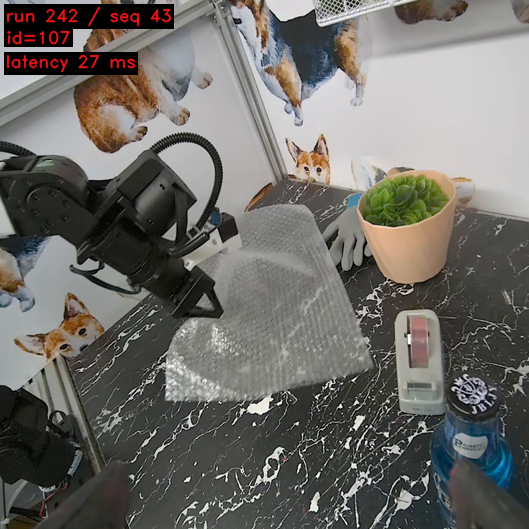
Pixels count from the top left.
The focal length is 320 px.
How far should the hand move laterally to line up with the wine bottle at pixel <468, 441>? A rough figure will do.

Seen from the wrist camera, the wine bottle at pixel <468, 441> is offset from the fingertips by 11 centimetres right.

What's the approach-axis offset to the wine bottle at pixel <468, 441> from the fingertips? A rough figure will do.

Along the gripper's pointing direction, the wine bottle at pixel <468, 441> lies ahead of the fingertips by 8 centimetres.

